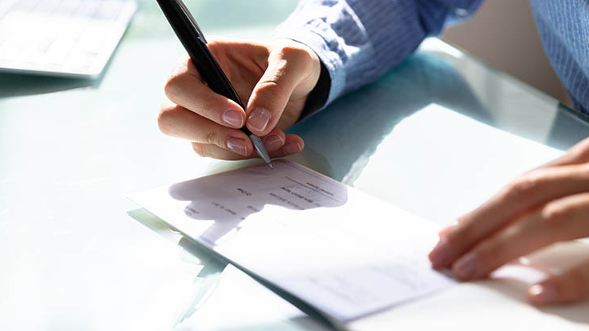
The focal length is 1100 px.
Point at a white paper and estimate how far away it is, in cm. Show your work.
Position in the image: (307, 237)
Endpoints: (131, 196), (453, 283)
Span in pixels = sqrt((453 - 131)^2 + (283 - 196)^2) = 334 px
Physical span: about 14.6 cm
Depth = focal length * physical span / span in pixels = 1100 * 14.6 / 334 = 48.1 cm
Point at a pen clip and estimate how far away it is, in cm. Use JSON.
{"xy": [186, 13], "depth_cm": 56.6}
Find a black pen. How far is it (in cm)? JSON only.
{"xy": [198, 49], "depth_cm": 56.2}
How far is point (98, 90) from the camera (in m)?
0.657
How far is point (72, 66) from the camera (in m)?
0.675
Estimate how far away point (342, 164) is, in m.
0.554
